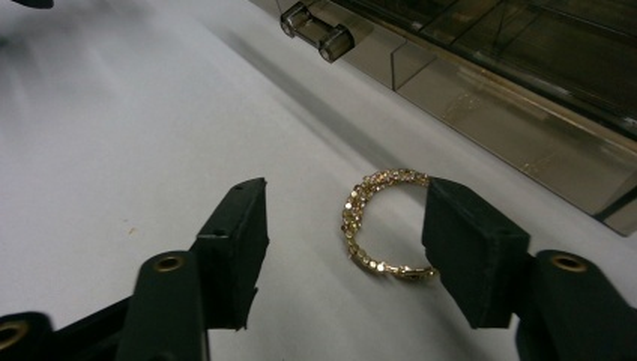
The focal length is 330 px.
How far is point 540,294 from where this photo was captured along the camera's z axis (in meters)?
0.060

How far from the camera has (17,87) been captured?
0.236m

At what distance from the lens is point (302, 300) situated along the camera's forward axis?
0.121m

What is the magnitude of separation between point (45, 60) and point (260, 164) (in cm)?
22.1

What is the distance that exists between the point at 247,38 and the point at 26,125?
0.154 meters

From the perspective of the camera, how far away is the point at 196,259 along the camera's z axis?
0.066 meters

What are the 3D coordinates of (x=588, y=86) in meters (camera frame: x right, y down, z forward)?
(0.116, -0.040, 0.140)

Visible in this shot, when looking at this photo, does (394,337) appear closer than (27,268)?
Yes

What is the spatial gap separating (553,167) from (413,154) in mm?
64

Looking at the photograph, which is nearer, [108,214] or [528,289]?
[528,289]

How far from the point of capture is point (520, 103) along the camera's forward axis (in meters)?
0.077

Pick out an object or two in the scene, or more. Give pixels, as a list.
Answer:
- gold bracelet [376, 221]

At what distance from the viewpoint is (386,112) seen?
16.1 cm

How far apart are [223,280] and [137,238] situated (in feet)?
0.335

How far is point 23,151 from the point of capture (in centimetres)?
19.7

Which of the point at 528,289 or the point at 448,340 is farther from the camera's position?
the point at 448,340

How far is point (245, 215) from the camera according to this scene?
0.075 meters

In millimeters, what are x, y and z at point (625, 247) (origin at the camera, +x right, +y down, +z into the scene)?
(104, 23, 110)
